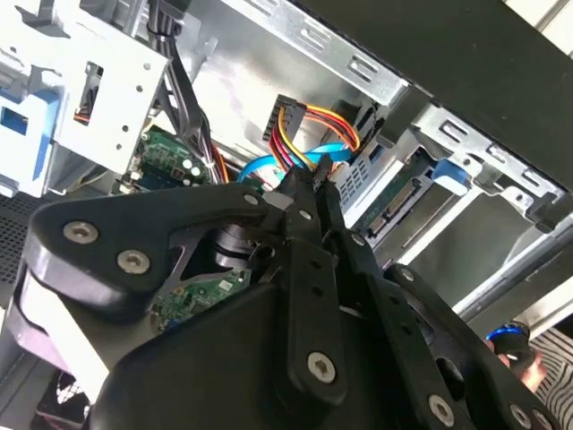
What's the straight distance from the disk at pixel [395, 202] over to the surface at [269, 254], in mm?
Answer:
99 millimetres.
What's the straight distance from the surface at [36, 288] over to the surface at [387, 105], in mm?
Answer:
128 millimetres.
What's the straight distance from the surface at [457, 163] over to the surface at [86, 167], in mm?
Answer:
202 millimetres.
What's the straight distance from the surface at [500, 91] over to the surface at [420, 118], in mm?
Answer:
29 millimetres.
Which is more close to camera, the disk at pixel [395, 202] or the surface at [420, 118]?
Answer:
The surface at [420, 118].
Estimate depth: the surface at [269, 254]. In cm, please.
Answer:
11.0 centimetres.
